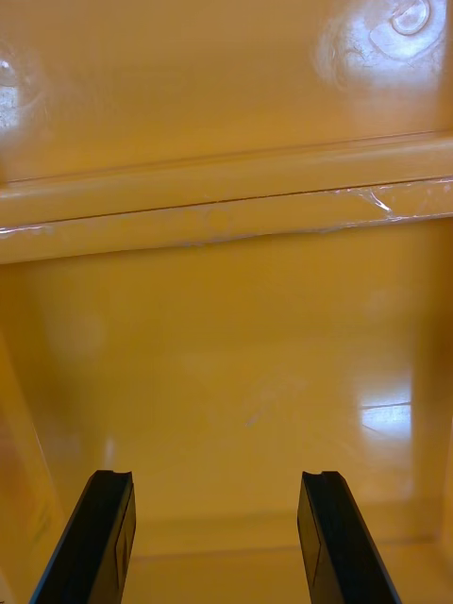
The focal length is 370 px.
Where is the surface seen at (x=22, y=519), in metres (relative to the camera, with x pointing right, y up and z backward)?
(-0.133, -0.148, -0.250)

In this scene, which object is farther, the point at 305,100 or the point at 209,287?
the point at 209,287

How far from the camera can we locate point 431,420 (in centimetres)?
26.4

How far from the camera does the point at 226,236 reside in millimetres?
156

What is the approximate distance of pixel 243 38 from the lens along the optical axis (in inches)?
7.37

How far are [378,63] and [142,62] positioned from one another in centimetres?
12.2

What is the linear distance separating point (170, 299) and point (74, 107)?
11.9 cm

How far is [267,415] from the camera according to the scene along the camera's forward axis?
262 mm

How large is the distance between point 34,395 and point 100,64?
21.1 centimetres

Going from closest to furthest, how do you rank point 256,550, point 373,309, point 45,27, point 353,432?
1. point 45,27
2. point 373,309
3. point 353,432
4. point 256,550

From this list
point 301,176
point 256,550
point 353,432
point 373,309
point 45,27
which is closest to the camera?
point 301,176

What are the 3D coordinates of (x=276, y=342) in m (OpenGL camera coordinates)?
(0.037, -0.026, -0.243)

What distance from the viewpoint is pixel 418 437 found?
269 mm

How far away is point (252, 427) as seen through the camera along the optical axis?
265mm

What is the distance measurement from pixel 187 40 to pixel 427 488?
343 mm

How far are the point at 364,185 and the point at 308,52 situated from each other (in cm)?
9.2

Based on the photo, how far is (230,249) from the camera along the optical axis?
0.223 metres

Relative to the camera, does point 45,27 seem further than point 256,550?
No

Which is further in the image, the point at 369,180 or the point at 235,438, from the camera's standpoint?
the point at 235,438

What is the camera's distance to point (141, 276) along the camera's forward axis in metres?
0.229

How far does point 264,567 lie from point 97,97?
35.5 cm

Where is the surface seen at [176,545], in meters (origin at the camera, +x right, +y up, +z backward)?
(-0.034, -0.200, -0.303)

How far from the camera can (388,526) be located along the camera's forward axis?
29.7cm
